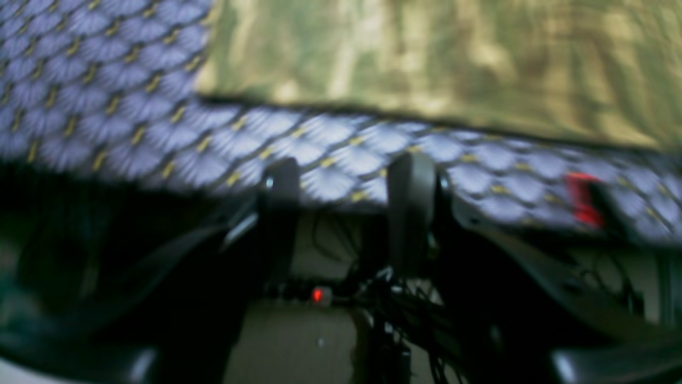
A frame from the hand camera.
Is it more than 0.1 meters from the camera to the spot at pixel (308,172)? Yes
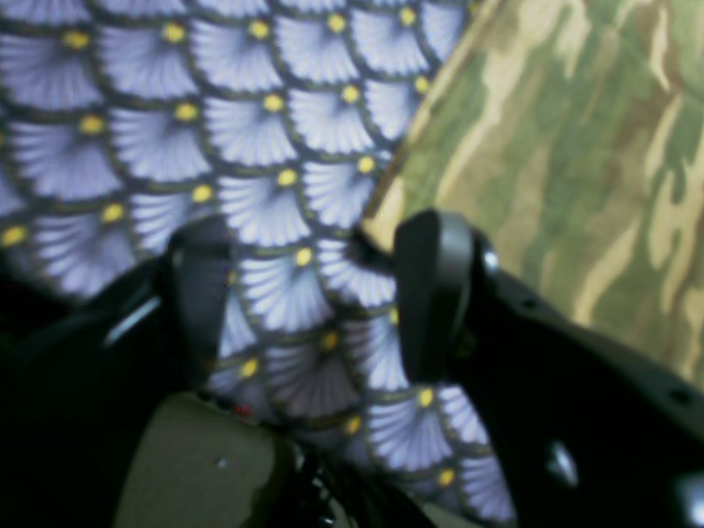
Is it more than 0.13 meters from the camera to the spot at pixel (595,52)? Yes
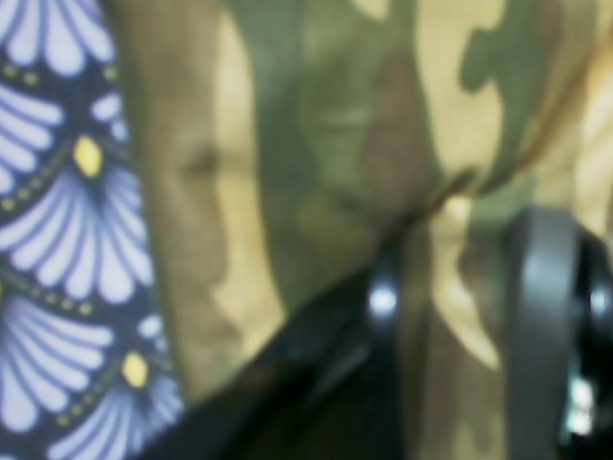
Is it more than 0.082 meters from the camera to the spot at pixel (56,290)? Yes
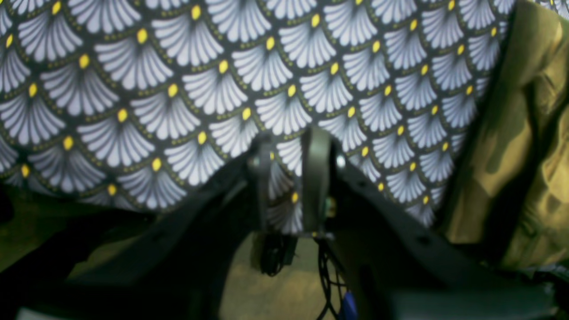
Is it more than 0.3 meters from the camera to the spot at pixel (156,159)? No
